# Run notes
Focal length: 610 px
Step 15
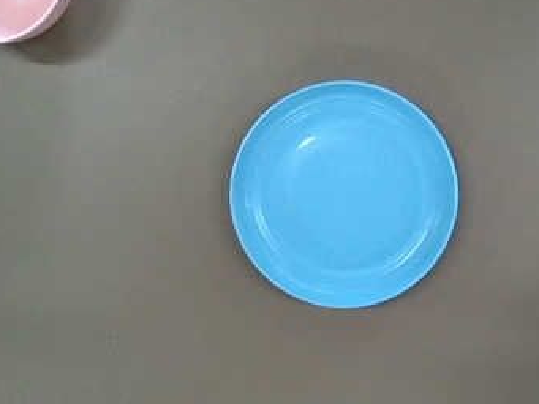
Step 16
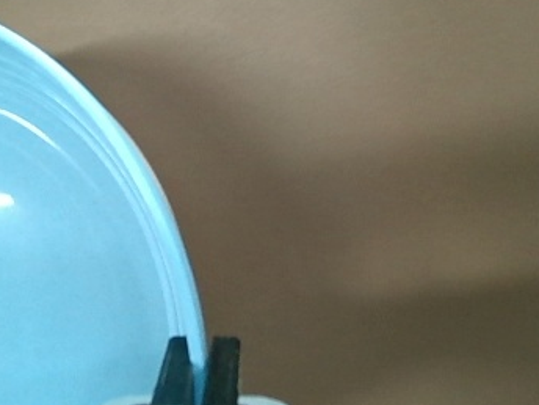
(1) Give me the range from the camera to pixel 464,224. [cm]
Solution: 23.7 centimetres
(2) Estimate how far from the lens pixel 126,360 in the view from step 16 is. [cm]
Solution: 18.7 centimetres
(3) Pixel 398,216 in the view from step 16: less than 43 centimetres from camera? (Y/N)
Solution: Y
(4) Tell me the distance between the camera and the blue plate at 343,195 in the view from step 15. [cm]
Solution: 55.1 centimetres
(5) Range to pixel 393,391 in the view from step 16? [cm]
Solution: 25.3 centimetres
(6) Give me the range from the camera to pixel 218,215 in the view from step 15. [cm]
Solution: 57.6 centimetres
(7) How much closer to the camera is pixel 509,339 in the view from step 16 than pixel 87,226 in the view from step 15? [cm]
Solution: 35.5 centimetres
